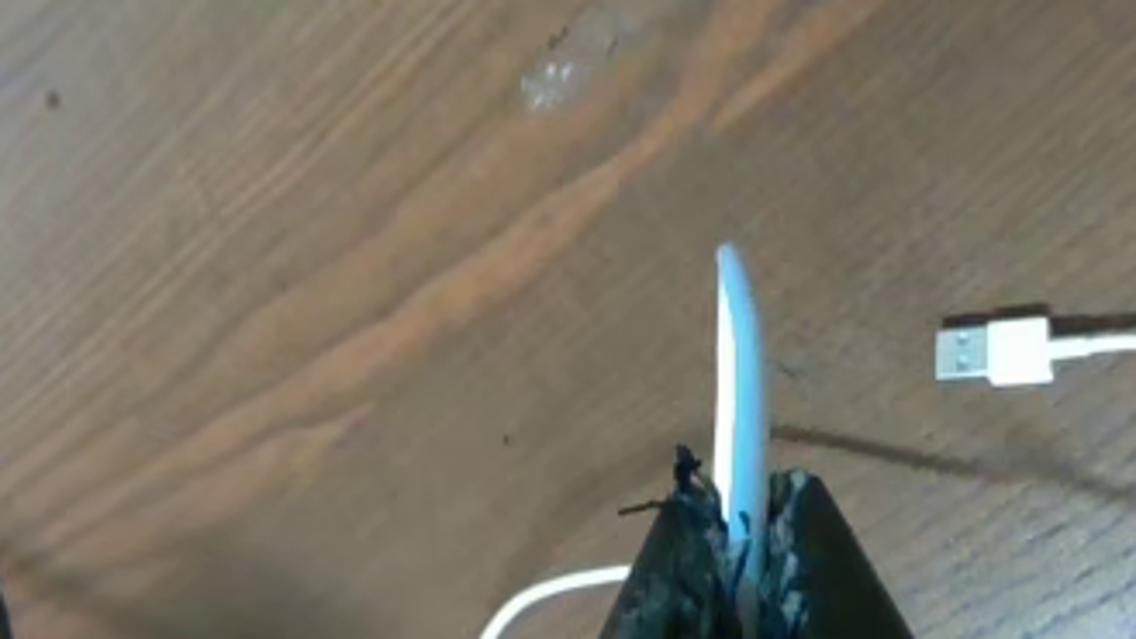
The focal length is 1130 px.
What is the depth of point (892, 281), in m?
0.27
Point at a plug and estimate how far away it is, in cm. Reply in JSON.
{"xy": [992, 350], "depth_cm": 25.5}
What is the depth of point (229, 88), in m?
0.38
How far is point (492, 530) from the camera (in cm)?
31.7
